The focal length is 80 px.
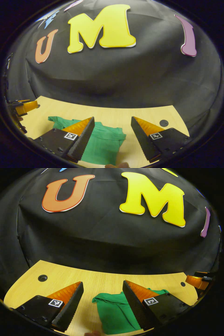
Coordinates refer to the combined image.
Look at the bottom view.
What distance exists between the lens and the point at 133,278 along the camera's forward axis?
1.197 ft

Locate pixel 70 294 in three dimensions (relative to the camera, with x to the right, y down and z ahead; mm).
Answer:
(-61, 74, 85)

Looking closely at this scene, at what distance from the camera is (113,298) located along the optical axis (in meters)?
0.225

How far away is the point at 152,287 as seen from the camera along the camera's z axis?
0.312 meters

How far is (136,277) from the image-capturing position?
37.5 cm

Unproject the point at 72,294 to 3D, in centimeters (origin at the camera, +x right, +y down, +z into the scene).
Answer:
(-5.9, 7.5, 8.7)

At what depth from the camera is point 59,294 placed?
0.076m

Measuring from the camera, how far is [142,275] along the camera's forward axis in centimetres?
40.8

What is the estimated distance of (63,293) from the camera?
8.2 cm

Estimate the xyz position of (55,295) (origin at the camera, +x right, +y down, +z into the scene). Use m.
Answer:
(-0.084, 0.076, 0.071)

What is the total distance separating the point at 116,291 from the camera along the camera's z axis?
256mm

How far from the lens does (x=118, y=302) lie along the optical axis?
0.212 metres
